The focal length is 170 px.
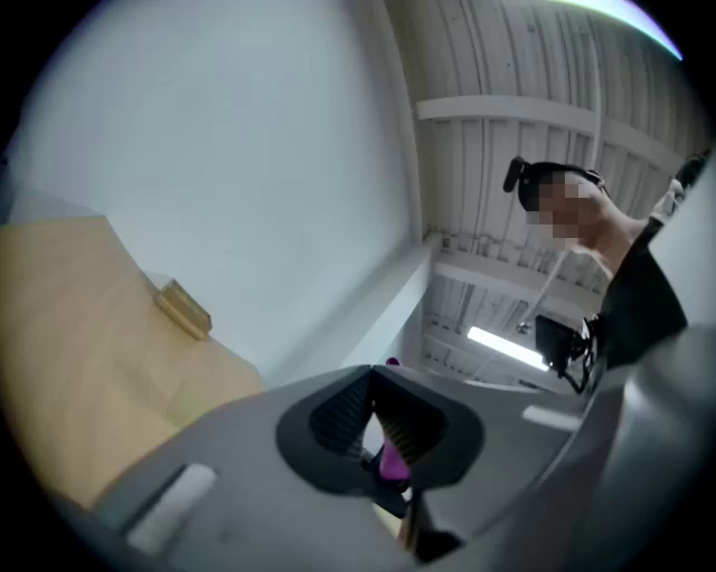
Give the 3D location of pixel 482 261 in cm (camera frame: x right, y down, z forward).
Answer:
(120.6, -21.9, 151.0)

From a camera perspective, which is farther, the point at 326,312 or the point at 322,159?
the point at 326,312

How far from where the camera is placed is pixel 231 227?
0.512 meters

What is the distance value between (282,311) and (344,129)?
3.270 ft

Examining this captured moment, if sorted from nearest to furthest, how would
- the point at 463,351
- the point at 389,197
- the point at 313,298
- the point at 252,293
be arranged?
the point at 252,293 → the point at 313,298 → the point at 389,197 → the point at 463,351

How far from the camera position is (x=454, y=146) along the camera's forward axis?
1.037 meters

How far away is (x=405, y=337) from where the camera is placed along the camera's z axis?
2579mm

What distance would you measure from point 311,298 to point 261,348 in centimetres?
38.3

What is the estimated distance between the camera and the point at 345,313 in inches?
47.49

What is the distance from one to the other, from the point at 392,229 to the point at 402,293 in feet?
1.700

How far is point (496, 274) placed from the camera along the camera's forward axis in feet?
4.496

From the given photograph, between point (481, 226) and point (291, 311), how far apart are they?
1.725 metres

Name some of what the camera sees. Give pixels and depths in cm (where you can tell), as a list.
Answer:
- ribbed ceiling (526, 68)
- white ceiling strip light (506, 348): 142.6 cm

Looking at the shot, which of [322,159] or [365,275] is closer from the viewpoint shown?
[322,159]

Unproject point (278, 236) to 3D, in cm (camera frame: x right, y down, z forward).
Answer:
(-37.5, -20.5, 66.8)

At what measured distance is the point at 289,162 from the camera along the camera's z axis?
576mm

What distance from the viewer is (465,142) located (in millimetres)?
960

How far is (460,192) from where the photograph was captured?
1.280m
